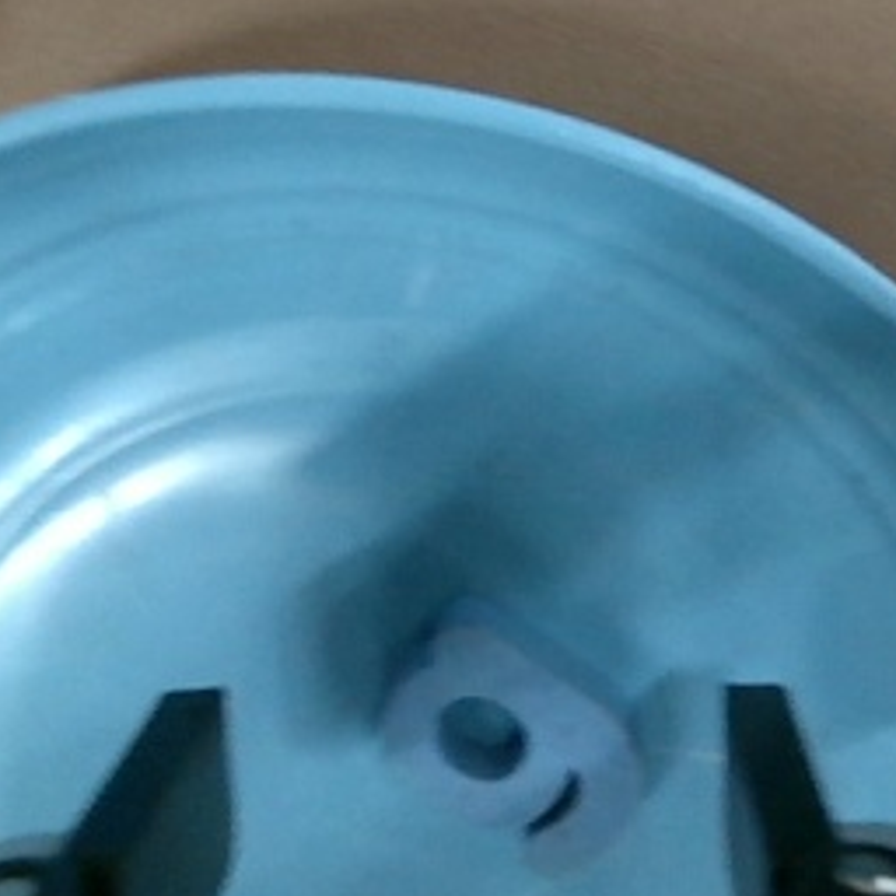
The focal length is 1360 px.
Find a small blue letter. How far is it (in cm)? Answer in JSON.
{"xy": [502, 740], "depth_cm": 16.7}
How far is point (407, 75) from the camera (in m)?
0.161
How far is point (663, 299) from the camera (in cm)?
15.4
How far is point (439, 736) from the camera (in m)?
0.164
